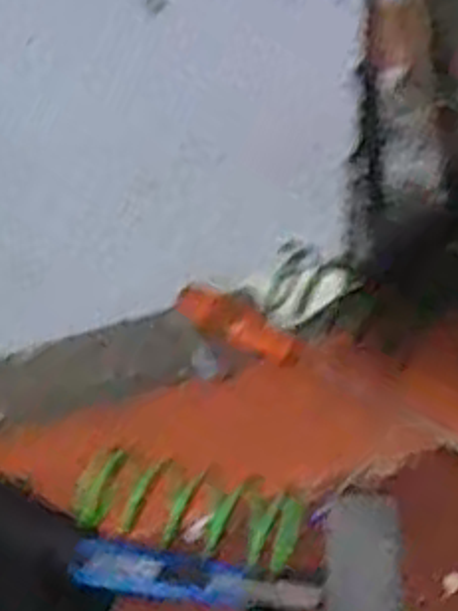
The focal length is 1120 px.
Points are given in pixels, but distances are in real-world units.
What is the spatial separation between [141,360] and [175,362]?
0.026 metres

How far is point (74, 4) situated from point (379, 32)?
325 millimetres

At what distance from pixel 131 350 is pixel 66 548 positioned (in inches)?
6.89

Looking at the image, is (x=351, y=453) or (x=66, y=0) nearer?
(x=66, y=0)

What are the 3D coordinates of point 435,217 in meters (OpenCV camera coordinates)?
(0.170, -0.072, 0.928)

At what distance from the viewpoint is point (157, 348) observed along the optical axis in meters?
0.836

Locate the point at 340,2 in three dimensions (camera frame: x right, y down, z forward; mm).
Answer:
(73, -197, 752)

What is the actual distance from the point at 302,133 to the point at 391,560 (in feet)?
1.048

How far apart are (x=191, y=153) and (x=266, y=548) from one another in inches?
11.15

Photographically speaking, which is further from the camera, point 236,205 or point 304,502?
point 236,205

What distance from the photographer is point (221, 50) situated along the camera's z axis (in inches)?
29.75

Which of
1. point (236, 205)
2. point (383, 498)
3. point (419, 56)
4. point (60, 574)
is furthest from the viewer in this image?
point (419, 56)

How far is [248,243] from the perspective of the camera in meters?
0.875

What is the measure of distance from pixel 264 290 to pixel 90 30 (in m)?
0.246

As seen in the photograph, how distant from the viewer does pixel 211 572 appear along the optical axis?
0.714 metres

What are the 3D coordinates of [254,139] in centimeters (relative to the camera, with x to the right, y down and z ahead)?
(1.9, -11.9, 82.2)

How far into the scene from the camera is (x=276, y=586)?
0.707 m

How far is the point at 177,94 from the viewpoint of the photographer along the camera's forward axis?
0.772 metres

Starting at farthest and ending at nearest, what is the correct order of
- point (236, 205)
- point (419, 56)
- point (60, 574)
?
point (419, 56) > point (236, 205) > point (60, 574)

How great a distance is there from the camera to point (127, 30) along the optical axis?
0.728 metres

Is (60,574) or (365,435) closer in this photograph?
(60,574)

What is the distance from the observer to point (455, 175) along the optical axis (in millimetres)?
945

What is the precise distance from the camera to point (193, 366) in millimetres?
840
